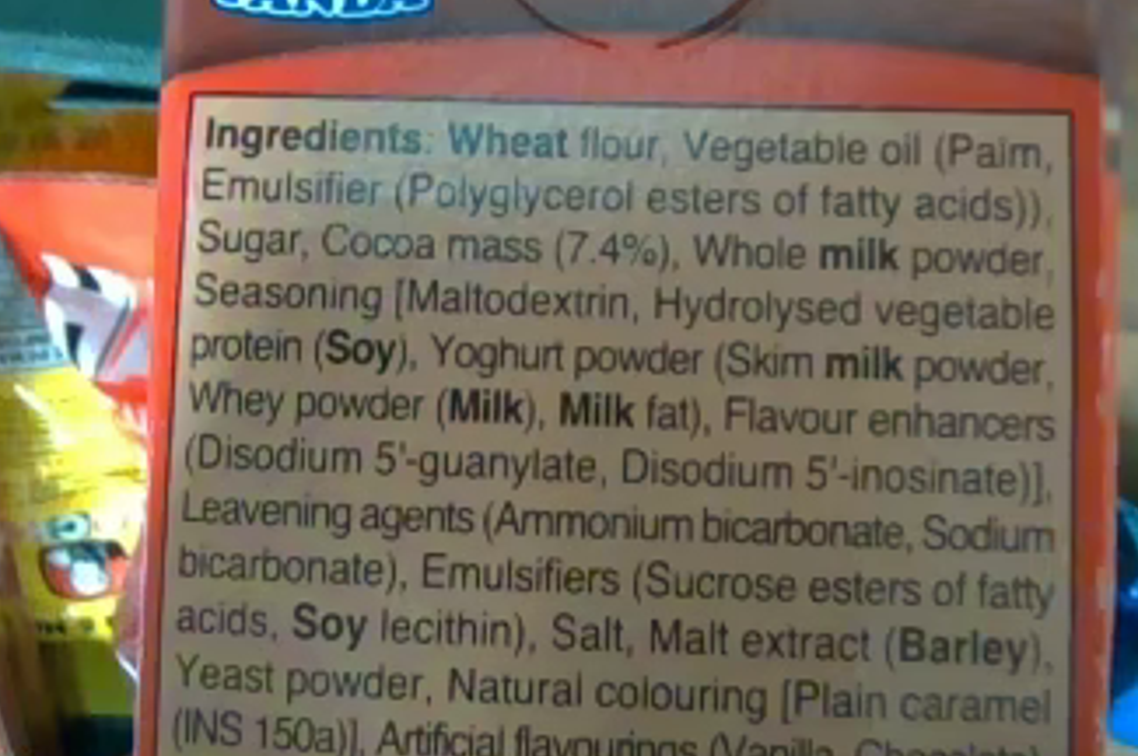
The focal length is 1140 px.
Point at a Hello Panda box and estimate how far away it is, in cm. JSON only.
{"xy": [621, 698], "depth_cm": 6.3}
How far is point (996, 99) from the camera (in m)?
0.07
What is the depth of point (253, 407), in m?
0.07
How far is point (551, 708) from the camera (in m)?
0.06
